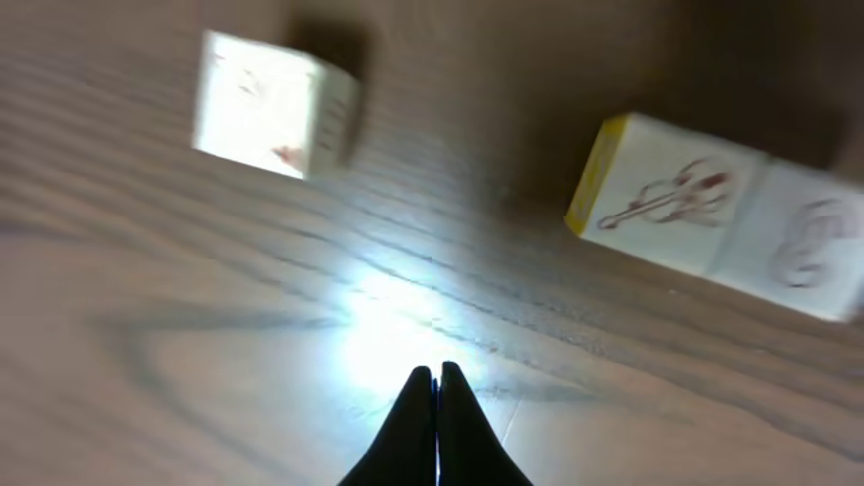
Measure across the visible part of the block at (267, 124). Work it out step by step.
Actual size ~ 3.1 cm
Opposite edges: (257, 167), (285, 48)
Size in pixels = sqrt((285 - 257)**2 + (167 - 48)**2) = 122 px
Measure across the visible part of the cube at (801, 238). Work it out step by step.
Actual size ~ 3.0 cm
Opposite edges: (778, 302), (825, 174)
Size in pixels = sqrt((825 - 778)**2 + (302 - 174)**2) = 136 px
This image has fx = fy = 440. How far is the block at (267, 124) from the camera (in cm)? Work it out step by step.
Depth = focal length * actual size / size in pixels = 440 * 3.1 / 122 = 11.2 cm
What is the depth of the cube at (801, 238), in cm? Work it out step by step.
Depth = focal length * actual size / size in pixels = 440 * 3.0 / 136 = 9.7 cm
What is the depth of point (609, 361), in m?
0.14
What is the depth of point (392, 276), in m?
0.15
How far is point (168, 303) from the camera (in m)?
0.17
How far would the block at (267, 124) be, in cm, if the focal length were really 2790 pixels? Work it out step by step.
Depth = focal length * actual size / size in pixels = 2790 * 3.1 / 122 = 70.9 cm
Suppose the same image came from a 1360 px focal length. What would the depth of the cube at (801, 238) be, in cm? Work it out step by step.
Depth = focal length * actual size / size in pixels = 1360 * 3.0 / 136 = 30.0 cm
